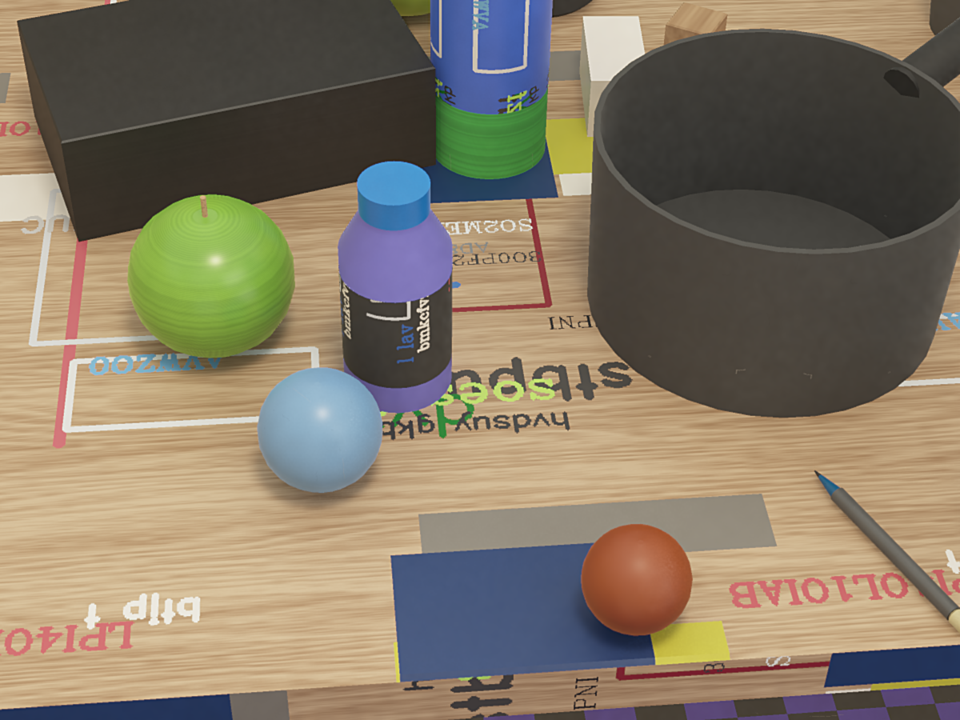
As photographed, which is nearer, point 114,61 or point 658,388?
point 658,388

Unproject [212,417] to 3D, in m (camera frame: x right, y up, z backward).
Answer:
(-0.117, -0.025, -0.774)

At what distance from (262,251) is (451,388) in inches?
4.10

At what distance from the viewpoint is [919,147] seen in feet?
2.711

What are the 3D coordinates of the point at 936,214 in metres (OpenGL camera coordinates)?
(0.213, 0.068, -0.824)

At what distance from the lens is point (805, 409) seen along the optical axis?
2.545ft

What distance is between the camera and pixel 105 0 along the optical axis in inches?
40.47

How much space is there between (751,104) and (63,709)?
1.426 feet

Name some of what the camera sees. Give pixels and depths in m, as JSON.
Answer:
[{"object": "ball", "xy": [319, 430], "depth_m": 0.706}, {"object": "pen", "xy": [894, 552], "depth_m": 0.713}]

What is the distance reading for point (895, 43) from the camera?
1.006 m

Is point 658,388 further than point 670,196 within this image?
No

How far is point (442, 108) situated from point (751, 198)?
16.2cm

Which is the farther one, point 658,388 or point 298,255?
point 298,255

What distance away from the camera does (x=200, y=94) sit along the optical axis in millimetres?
851

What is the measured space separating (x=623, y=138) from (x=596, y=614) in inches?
10.16

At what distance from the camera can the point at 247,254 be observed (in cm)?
76.2

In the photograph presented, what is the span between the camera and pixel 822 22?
1022 mm

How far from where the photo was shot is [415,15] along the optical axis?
100.7 centimetres
